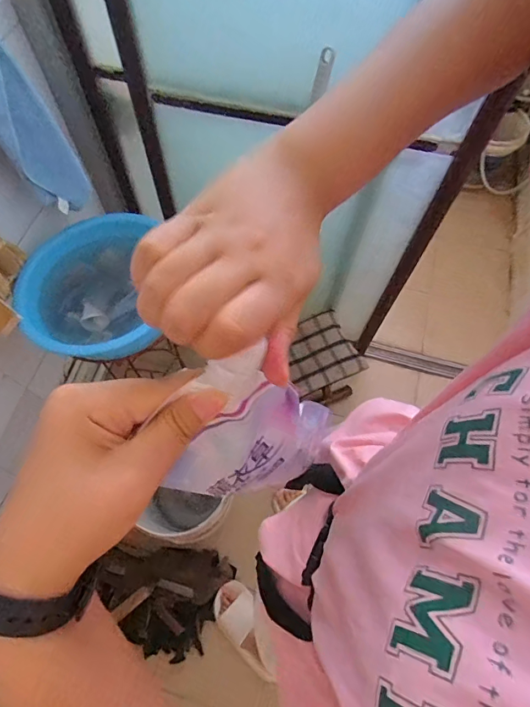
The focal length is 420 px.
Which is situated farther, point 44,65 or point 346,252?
point 346,252

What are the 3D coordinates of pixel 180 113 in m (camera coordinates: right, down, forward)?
(-0.174, -0.495, 0.845)

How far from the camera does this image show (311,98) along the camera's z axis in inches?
29.04

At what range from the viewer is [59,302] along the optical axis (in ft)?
2.922

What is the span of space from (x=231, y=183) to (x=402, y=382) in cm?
136.6

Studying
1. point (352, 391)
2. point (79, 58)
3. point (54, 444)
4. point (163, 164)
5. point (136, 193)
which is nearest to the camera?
point (54, 444)

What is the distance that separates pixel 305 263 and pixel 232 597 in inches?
48.64

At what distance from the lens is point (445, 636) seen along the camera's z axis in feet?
0.609

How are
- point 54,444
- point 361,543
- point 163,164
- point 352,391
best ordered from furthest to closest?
1. point 352,391
2. point 163,164
3. point 361,543
4. point 54,444

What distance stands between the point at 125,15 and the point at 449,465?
2.841 ft

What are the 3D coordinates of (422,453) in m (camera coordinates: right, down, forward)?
(0.095, 0.061, 0.265)

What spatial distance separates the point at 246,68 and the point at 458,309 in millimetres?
1252

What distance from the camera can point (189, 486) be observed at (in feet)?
0.886

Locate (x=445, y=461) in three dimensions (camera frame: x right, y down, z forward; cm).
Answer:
(9.7, 5.8, 23.7)

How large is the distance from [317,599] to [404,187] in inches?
31.82

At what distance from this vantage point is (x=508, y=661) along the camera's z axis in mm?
168

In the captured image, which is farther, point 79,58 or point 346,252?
point 346,252

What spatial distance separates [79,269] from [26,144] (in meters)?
0.268

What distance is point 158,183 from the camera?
104.1 cm

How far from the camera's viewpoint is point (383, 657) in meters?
0.204

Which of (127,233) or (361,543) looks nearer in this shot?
(361,543)

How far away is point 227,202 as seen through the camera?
0.205 meters

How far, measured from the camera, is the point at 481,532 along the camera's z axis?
201mm
